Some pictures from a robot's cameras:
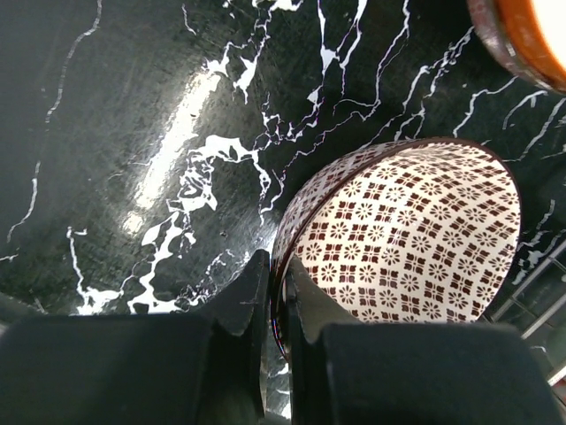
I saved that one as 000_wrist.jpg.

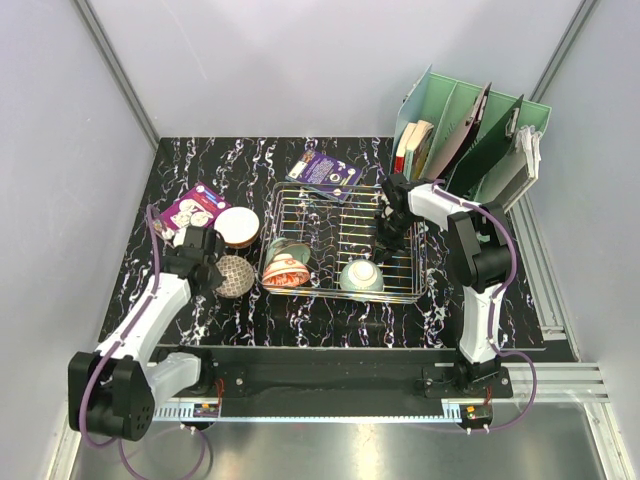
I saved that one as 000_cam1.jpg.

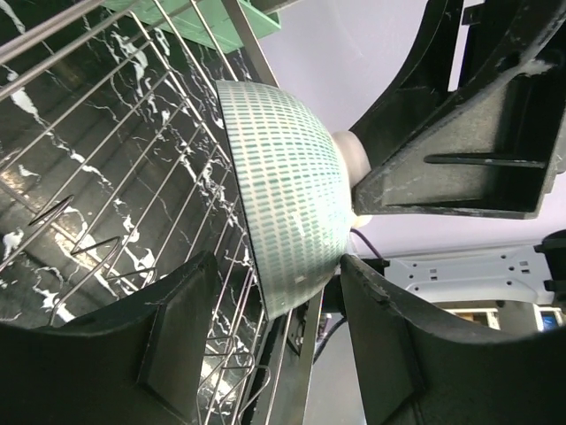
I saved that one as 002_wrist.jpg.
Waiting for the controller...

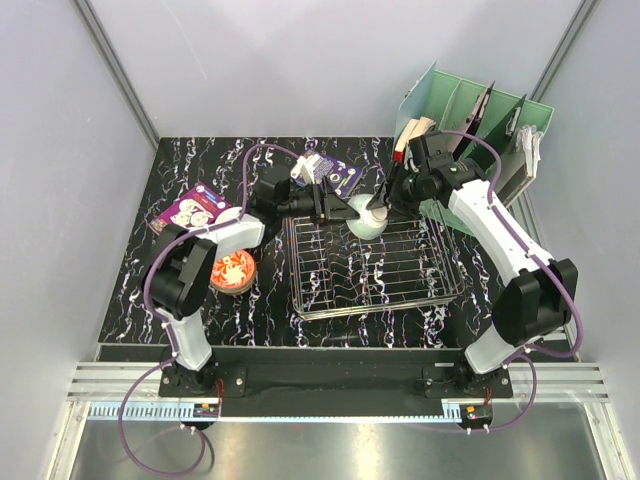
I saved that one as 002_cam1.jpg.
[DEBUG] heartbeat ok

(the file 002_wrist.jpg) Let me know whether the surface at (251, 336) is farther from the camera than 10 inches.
yes
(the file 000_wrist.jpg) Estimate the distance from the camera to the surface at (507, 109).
7.4 inches
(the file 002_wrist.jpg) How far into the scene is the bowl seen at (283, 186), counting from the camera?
4.6 inches
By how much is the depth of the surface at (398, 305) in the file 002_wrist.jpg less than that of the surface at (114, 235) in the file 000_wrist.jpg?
4.4 inches
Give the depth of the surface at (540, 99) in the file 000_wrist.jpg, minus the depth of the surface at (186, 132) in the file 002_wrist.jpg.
-7.6 inches
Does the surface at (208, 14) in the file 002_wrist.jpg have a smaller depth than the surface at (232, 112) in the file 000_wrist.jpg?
no
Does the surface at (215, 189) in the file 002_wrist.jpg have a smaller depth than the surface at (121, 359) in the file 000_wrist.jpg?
no
